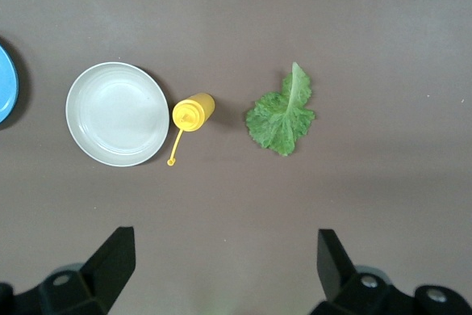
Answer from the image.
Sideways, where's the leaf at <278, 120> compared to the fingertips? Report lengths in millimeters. right by 68
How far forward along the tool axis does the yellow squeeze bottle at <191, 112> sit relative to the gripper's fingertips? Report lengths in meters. 0.290
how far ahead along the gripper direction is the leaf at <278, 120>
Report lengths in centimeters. 41.7
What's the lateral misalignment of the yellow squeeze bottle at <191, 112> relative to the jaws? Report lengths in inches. left by 2.7
